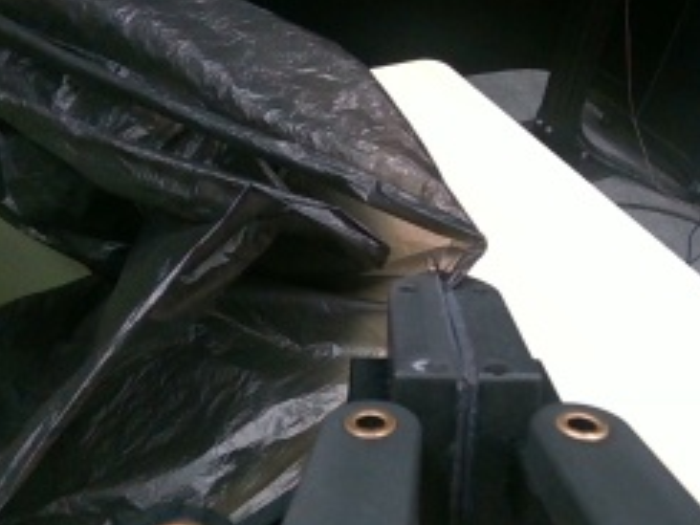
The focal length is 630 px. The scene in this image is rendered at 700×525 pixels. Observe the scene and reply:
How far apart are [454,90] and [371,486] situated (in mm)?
631

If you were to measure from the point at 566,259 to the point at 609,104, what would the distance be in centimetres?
139.9

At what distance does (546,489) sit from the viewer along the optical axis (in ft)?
0.211

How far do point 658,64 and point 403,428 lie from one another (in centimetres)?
173.3

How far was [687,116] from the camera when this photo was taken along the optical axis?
5.053 ft

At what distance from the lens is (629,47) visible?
5.141ft

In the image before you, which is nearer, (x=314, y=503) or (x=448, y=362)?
(x=314, y=503)

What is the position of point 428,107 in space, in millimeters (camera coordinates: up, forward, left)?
(153, 620, -79)

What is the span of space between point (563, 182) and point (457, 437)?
0.503 meters

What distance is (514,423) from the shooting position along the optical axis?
0.077 meters

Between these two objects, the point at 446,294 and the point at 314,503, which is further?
the point at 446,294

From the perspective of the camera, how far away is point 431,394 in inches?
3.04

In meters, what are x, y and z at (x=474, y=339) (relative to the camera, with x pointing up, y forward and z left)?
(-0.011, 0.088, -0.018)

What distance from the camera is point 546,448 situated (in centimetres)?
6.5

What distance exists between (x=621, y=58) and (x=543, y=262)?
136.7 centimetres

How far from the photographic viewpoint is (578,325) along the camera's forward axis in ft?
1.383

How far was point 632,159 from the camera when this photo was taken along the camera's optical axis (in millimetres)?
1698

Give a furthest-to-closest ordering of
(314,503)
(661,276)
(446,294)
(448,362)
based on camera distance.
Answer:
(661,276) → (446,294) → (448,362) → (314,503)

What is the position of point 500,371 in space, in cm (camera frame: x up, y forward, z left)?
(-1.4, 7.8, -1.9)

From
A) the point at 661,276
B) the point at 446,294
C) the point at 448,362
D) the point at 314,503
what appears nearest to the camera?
the point at 314,503

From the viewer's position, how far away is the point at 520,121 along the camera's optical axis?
171.8cm

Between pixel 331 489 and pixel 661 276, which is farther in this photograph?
pixel 661 276

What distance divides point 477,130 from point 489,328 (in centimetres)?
53.2
